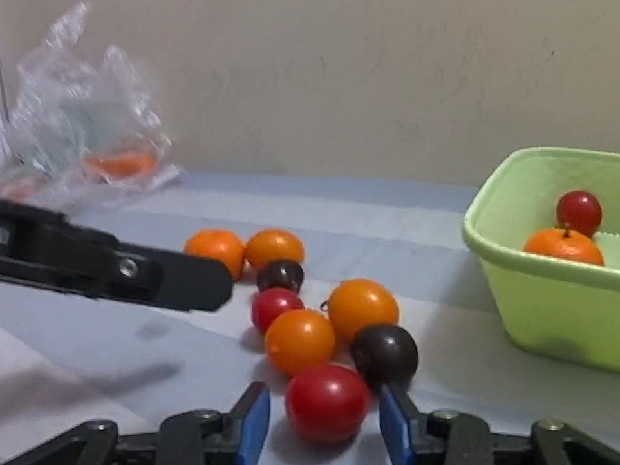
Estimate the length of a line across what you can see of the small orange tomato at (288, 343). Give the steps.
Real size ≈ 3.0 cm
Edges: (266, 353), (331, 326)
Size in the image = √((331 - 266)² + (353 - 326)²) = 70 px
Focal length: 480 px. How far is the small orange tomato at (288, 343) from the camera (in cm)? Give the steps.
Depth = focal length × real size / size in the image = 480 × 3.0 / 70 = 20.6 cm
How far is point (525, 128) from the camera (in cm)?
35.4
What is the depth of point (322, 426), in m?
0.146
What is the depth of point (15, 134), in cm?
45.7
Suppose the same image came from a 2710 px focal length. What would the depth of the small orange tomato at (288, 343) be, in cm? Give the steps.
Depth = focal length × real size / size in the image = 2710 × 3.0 / 70 = 116.1 cm
